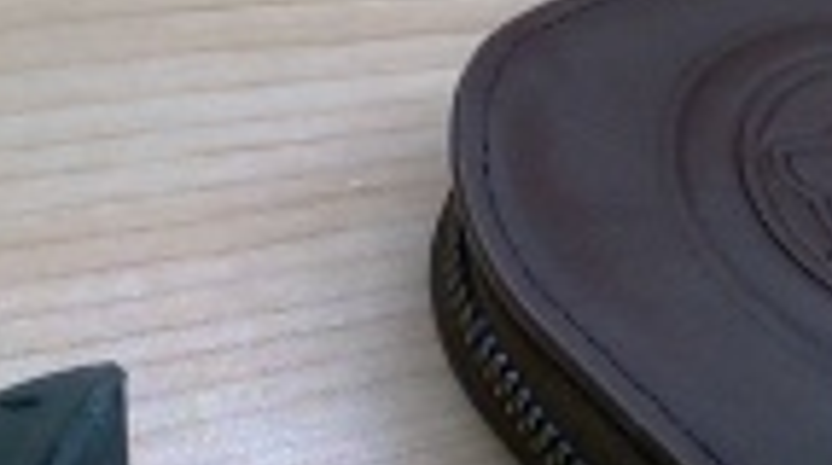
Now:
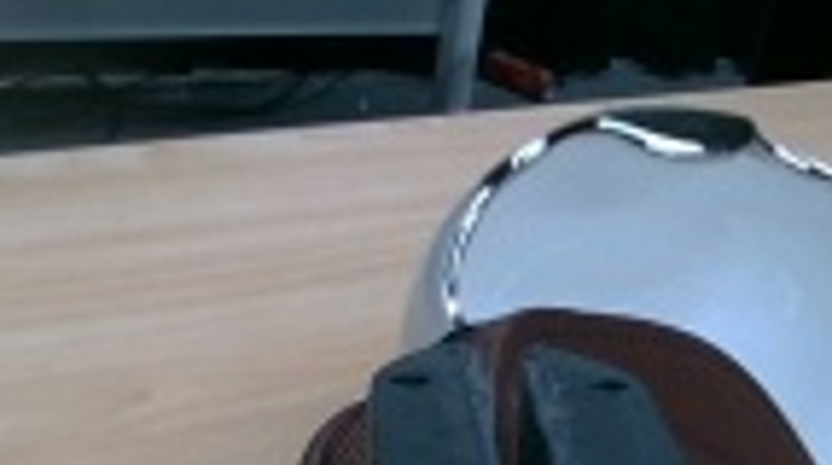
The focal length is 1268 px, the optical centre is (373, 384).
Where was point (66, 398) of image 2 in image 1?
out of view
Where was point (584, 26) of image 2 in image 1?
out of view
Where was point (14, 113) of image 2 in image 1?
out of view
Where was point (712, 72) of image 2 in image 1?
out of view
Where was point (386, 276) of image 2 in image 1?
out of view
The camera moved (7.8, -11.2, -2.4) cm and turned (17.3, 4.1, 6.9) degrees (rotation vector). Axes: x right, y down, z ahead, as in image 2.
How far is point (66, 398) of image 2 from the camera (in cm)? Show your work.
In image 1: out of view, so can't triangulate
Depth ≈ 38.4 cm
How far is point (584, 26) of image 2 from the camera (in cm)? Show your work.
In image 1: out of view, so can't triangulate
Depth ≈ 240.6 cm
